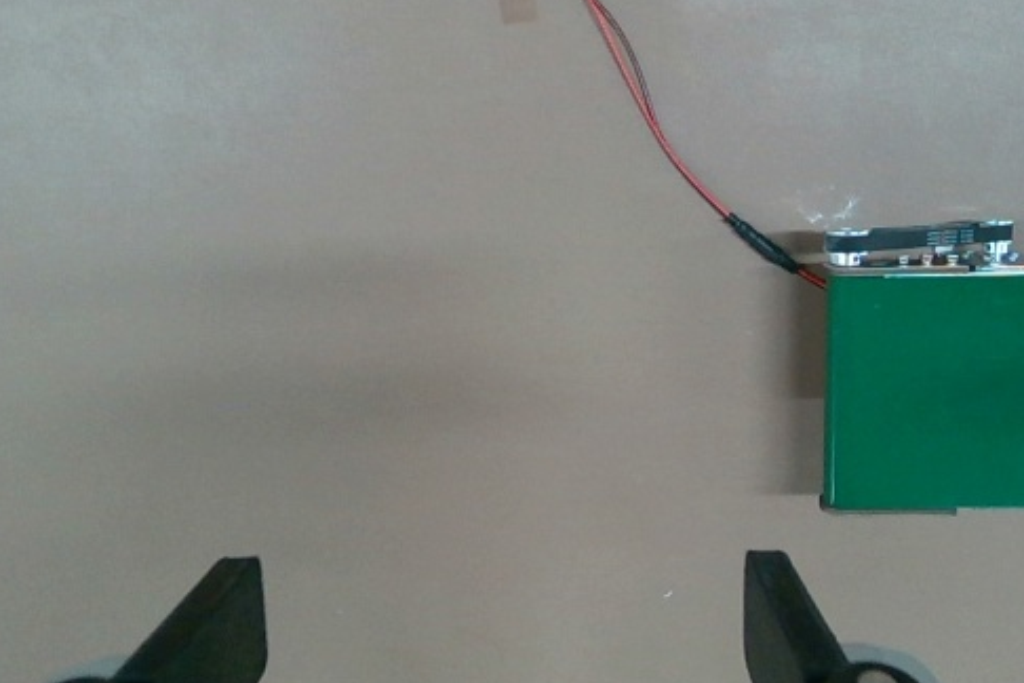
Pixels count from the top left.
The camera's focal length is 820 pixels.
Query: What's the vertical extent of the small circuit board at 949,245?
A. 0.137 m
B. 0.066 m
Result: B
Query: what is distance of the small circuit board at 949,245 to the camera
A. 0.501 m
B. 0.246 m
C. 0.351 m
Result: A
